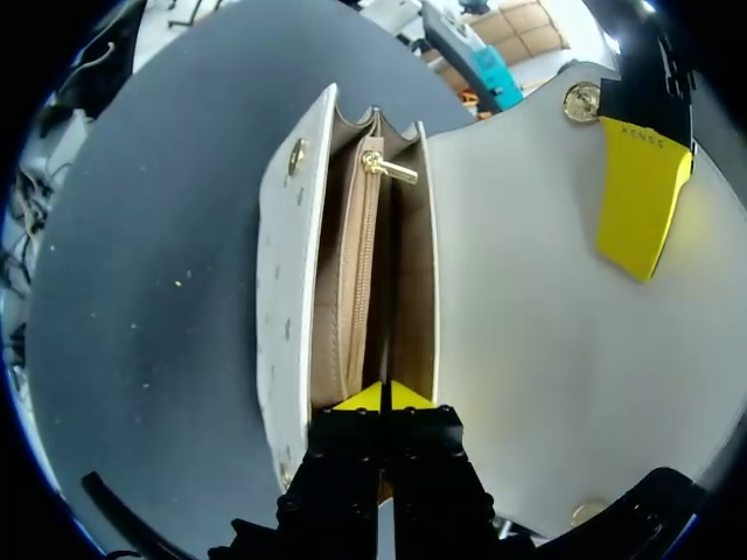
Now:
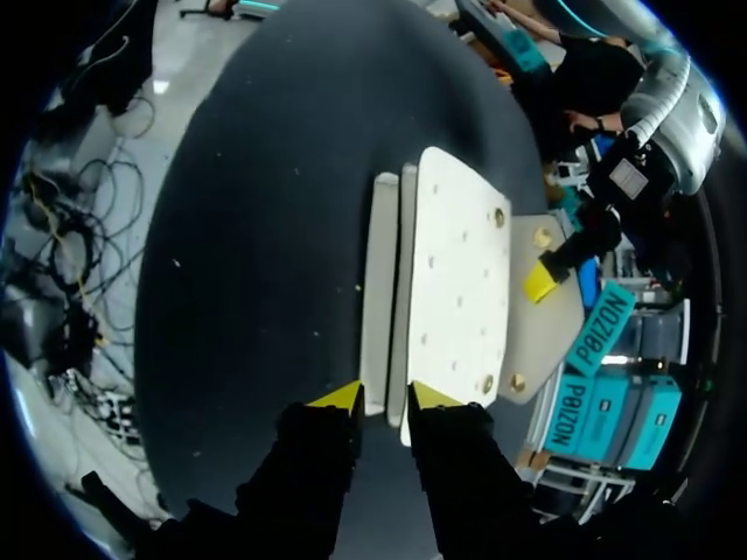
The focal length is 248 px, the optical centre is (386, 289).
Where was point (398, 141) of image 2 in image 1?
[263, 132]
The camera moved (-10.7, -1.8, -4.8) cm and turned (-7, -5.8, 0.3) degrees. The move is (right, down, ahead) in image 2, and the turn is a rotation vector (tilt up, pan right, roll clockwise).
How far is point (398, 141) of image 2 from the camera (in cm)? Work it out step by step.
Match in image 1: (263, 132)
Lens distortion: too large to triangulate
Estimated depth ≈ 21.0 cm
